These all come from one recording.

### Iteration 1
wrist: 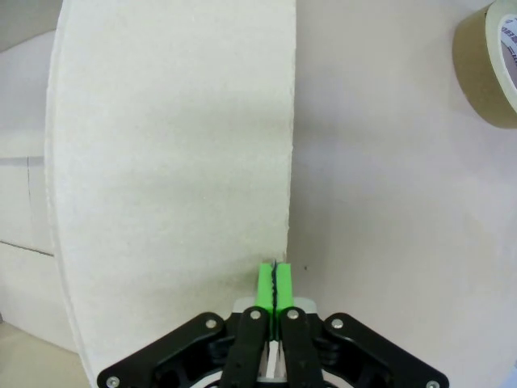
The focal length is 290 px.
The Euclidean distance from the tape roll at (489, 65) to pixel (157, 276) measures 25 cm.
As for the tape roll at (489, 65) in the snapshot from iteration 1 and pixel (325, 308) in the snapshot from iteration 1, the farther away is pixel (325, 308) in the snapshot from iteration 1.

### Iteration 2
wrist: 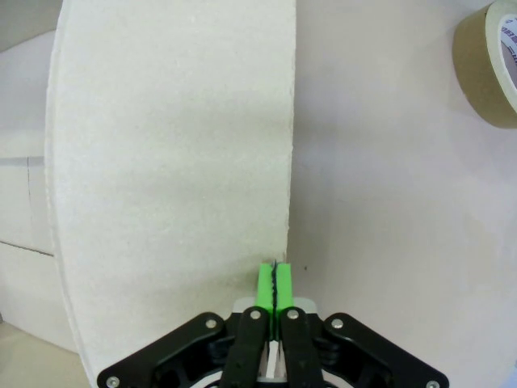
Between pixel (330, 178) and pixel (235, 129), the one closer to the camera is pixel (235, 129).
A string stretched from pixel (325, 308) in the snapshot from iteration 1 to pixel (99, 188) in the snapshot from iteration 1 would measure 19 cm.

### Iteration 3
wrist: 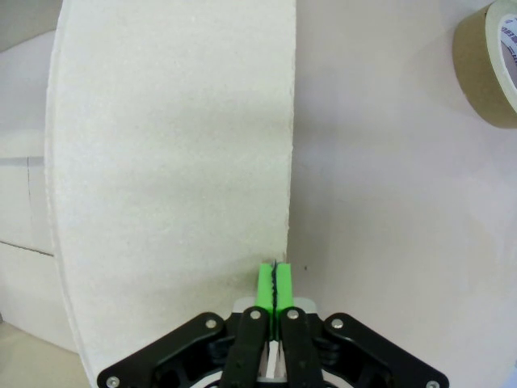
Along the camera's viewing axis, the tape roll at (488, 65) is 14 cm out.
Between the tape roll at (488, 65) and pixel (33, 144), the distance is 38 cm.
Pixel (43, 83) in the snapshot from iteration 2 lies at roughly 20 cm from the camera.
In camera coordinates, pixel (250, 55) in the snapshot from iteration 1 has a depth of 12 cm.
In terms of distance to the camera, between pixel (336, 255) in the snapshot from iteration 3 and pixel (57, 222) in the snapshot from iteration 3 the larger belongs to pixel (336, 255) in the snapshot from iteration 3.
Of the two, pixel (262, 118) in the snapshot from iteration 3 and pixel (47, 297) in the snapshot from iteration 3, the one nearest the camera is pixel (262, 118) in the snapshot from iteration 3.
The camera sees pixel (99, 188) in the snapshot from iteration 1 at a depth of 12 cm.
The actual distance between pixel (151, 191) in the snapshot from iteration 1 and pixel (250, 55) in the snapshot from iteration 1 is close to 8 cm.
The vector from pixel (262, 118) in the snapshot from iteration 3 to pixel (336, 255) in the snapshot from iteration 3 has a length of 13 cm.
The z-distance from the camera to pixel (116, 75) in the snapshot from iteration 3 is 11 cm.
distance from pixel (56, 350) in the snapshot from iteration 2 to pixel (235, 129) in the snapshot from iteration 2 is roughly 33 cm
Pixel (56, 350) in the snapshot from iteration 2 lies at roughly 24 cm from the camera.
